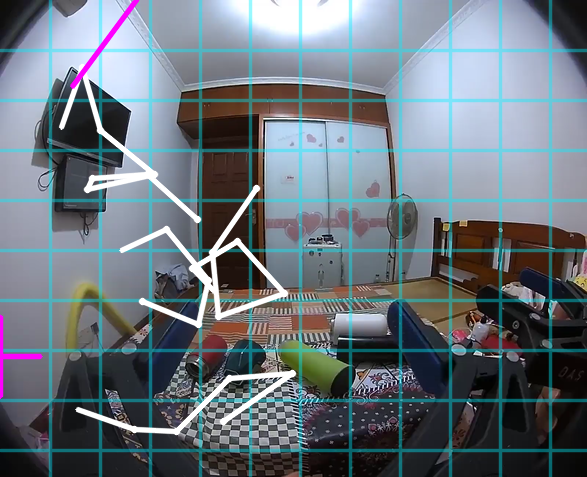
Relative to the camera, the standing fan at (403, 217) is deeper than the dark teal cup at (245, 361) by 1.54 m.
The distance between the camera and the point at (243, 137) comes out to 2.87 m.
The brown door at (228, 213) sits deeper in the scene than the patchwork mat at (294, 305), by 1.64 m.
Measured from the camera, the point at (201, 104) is 2.16 m away.
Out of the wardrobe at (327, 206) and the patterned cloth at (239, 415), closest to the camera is the patterned cloth.
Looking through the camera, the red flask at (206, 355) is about 0.40 m away.
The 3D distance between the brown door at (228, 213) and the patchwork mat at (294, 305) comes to 2.00 m.
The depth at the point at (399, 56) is 1.52 m.
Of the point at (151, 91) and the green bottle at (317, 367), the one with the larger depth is the point at (151, 91).
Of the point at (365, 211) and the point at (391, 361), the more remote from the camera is the point at (365, 211).
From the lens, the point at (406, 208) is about 1.92 m away.
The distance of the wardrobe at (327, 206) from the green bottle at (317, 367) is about 2.15 m.
